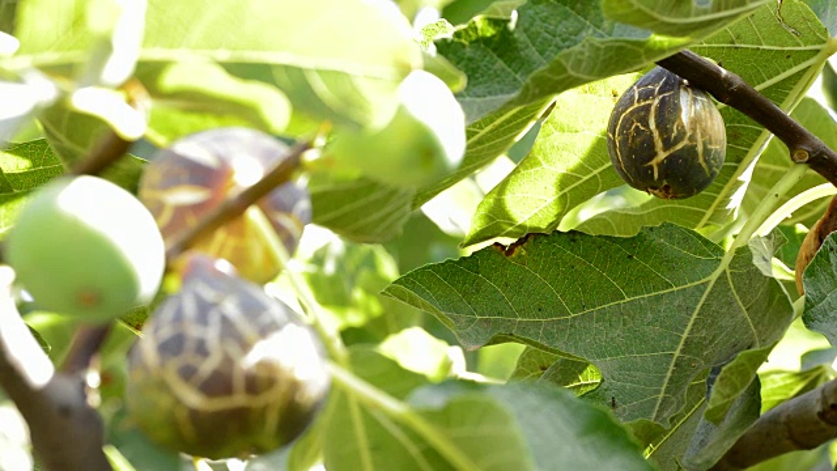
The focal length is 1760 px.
I need to know: is the large lobed leaf at (612, 306) nearer the camera than the ripe fig fruit at (225, 368) is? No
I need to know: is the surface at (560, 73) nearer the camera than the surface at (179, 28) is? No
What distance is the brown twig at (237, 203) from the camera at? I need it in centimetres. 41.0
depth from camera for the surface at (415, 170)
I need it in centimetres. 39.6
how far away is the ripe fig fruit at (225, 368) from the brown twig at (237, 203)
I need it in centimetres. 4.4
Find the depth of the surface at (430, 128). I need it in centimetres. 39.8
